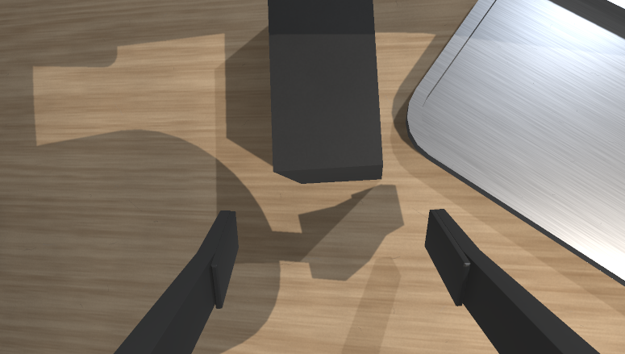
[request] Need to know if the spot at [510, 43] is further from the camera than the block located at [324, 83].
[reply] Yes.
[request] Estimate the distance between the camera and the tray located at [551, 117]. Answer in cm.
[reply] 17.4 centimetres.
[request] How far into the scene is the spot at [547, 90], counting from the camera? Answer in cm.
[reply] 17.5 centimetres.
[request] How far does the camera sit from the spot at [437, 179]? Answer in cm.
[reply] 18.2 centimetres.
